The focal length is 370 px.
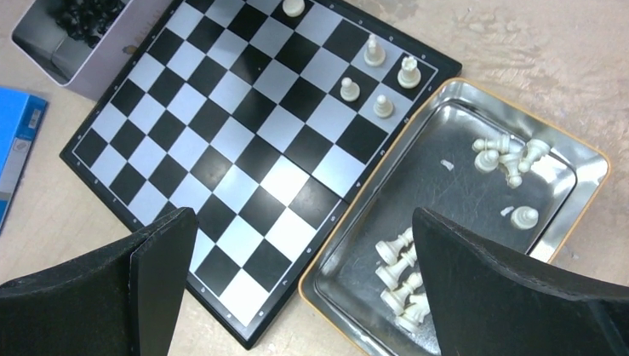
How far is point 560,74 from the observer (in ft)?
0.943

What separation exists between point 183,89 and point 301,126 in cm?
12.7

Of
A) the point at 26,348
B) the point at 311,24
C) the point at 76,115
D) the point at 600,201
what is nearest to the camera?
the point at 26,348

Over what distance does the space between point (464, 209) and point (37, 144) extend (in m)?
0.450

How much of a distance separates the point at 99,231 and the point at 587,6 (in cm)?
47.7

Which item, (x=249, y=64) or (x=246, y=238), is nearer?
(x=246, y=238)

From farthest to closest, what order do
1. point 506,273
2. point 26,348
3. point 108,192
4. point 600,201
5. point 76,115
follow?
1. point 76,115
2. point 108,192
3. point 600,201
4. point 506,273
5. point 26,348

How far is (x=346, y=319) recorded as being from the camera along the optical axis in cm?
27.0

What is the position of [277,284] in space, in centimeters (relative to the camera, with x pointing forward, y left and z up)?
(29.5, 2.9, -8.5)

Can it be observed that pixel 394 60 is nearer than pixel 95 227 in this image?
Yes

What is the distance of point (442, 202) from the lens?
0.289m

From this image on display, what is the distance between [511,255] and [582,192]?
0.640 feet

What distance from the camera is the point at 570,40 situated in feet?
0.952

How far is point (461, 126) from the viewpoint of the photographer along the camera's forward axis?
0.965 ft

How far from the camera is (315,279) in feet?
0.906

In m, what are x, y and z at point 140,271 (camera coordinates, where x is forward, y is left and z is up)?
(0.098, 0.047, -0.025)

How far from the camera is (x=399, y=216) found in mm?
293

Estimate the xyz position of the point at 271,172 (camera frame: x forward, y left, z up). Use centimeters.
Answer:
(31.3, 3.7, 0.5)

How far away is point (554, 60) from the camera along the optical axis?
11.43 inches

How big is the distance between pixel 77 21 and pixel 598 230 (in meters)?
0.538

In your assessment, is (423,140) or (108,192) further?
(108,192)

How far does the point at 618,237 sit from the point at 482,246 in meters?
0.231

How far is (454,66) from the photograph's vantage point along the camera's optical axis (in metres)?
0.293
